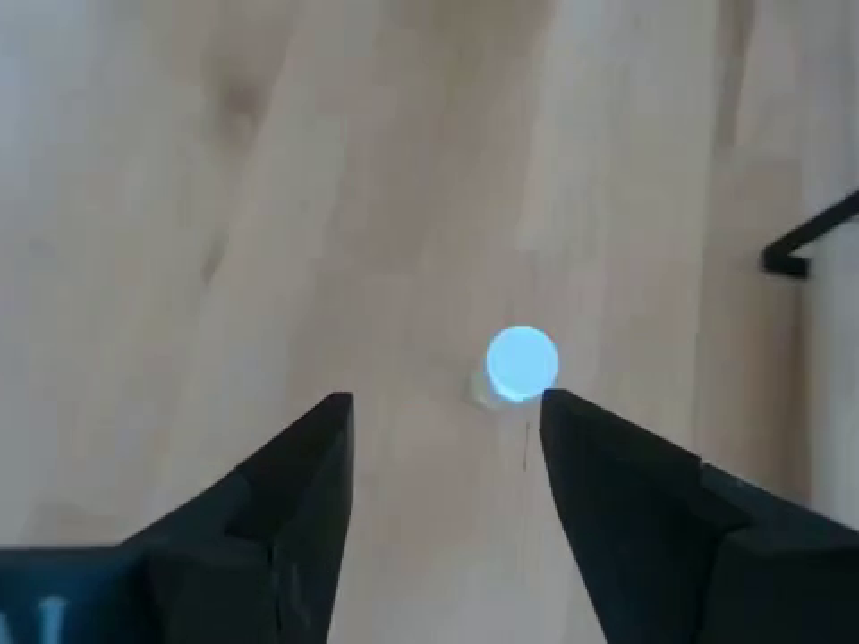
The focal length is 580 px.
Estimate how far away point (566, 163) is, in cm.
30.4
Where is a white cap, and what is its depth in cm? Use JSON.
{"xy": [521, 358], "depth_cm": 21.4}
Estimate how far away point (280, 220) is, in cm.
29.2
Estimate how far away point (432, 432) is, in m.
0.26
